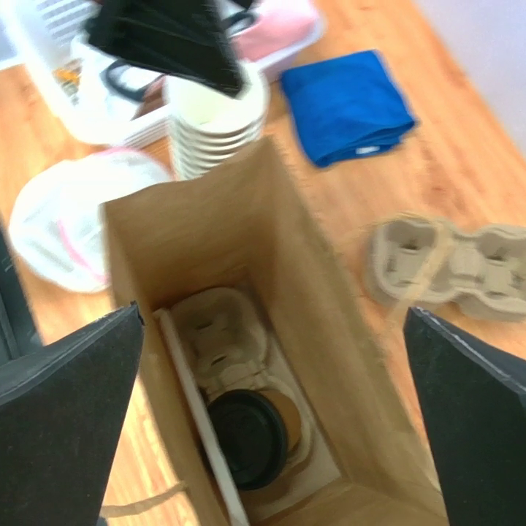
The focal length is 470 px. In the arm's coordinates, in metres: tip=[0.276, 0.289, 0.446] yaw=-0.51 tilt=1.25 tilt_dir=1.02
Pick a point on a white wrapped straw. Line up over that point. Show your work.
White wrapped straw: pixel (201, 414)
Where the gripper would land: (240, 398)
Gap right in the image: about -0.034 m
Gap up in the image: about -0.015 m
Image right, in the arm's axes = (cos(yaw), sin(yaw)) = (cos(-0.51), sin(-0.51)) = (0.873, -0.488)
Image up, in the arm's axes = (-sin(yaw), cos(yaw)) = (0.488, 0.873)
Move = gap right * image right + gap up * image up = -0.034 * (0.873, -0.488) + (-0.015) * (0.488, 0.873) = (-0.037, 0.003) m
Target = tip + move = (0.276, 0.289) + (-0.037, 0.003) = (0.239, 0.292) m
Length of the move = sqrt((-0.037)^2 + 0.003^2) = 0.037 m
Lined up to begin with (within 0.02 m)? 0.037 >= 0.02, so no
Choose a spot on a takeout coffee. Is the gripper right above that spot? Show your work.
Takeout coffee: pixel (256, 437)
Where the gripper would land: (240, 398)
Gap right in the image: about 0.015 m
Gap up in the image: about -0.034 m
Image right, in the arm's axes = (cos(yaw), sin(yaw)) = (cos(-0.51), sin(-0.51)) = (0.873, -0.488)
Image up, in the arm's axes = (-sin(yaw), cos(yaw)) = (0.488, 0.873)
Move = gap right * image right + gap up * image up = 0.015 * (0.873, -0.488) + (-0.034) * (0.488, 0.873) = (-0.003, -0.037) m
Target = tip + move = (0.276, 0.289) + (-0.003, -0.037) = (0.273, 0.252) m
Length of the move = sqrt((-0.003)^2 + (-0.037)^2) = 0.037 m
Lined up (within 0.02 m)? 0.037 >= 0.02, so no
